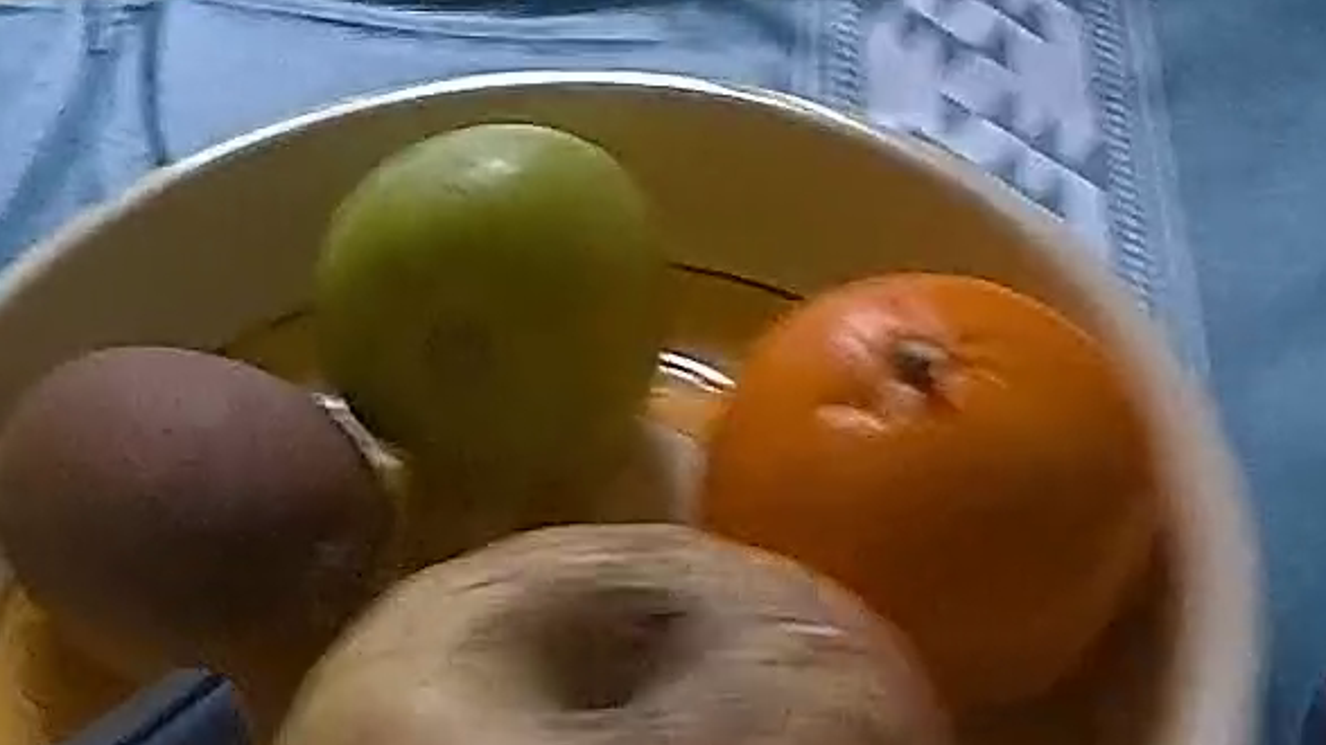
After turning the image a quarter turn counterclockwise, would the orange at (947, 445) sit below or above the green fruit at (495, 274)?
above
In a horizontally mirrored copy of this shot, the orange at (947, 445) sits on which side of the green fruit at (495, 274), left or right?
left
